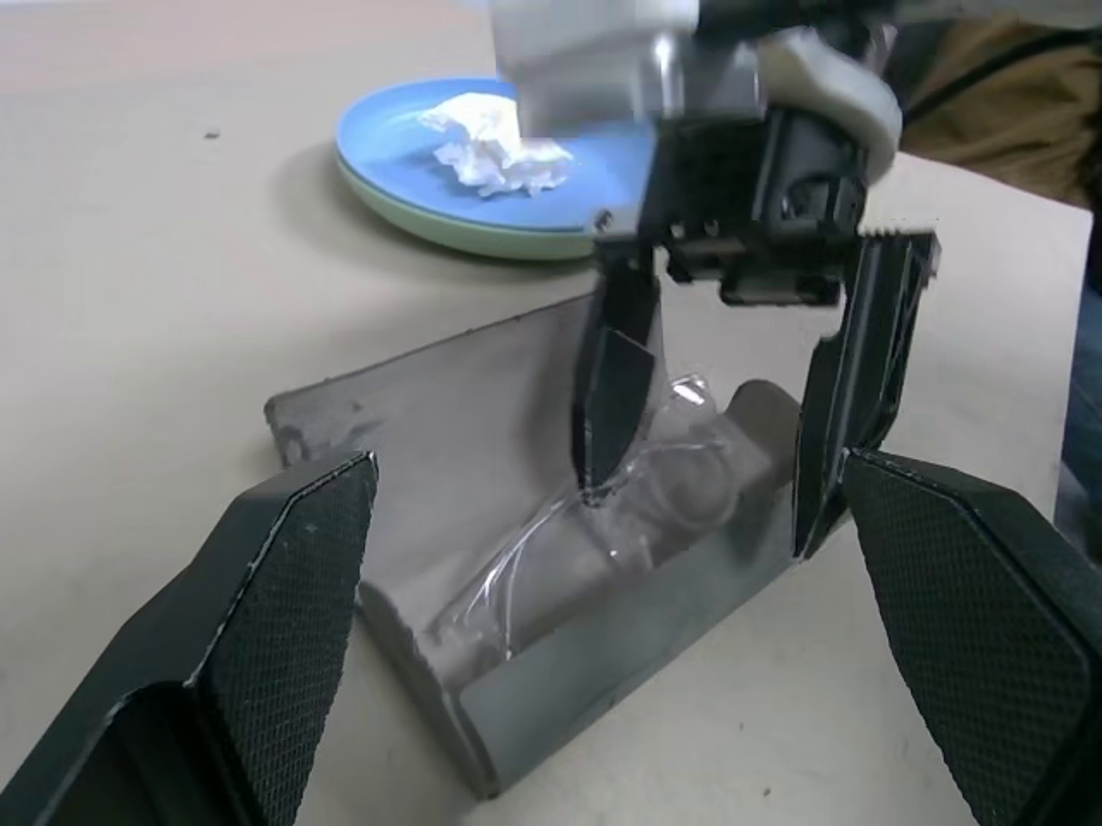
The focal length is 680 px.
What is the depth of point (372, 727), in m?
0.15
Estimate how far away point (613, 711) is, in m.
0.16
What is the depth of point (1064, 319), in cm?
36.0
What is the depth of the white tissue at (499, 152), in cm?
34.8
